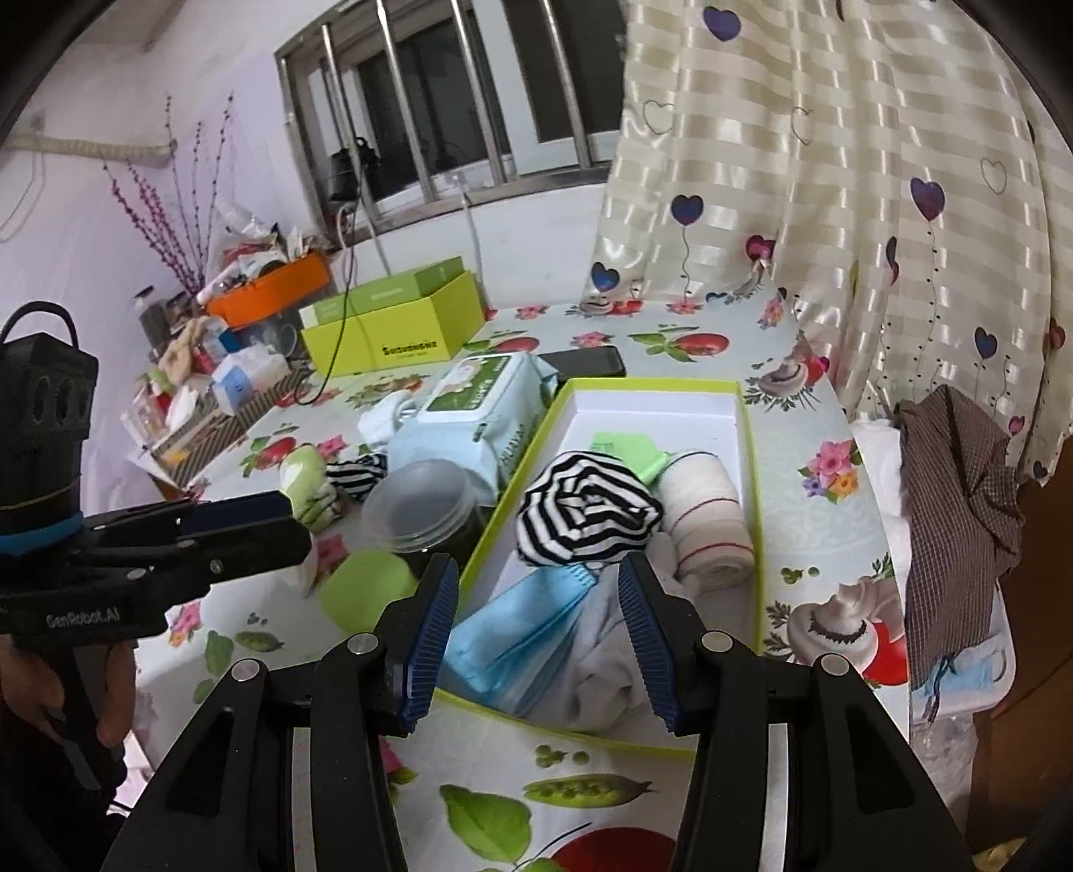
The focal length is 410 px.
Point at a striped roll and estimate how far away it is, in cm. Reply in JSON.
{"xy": [587, 510], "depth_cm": 19.9}
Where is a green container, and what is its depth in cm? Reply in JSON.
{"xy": [396, 289], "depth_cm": 50.5}
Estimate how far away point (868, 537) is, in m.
0.186
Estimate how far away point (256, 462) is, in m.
0.454
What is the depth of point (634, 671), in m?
0.140
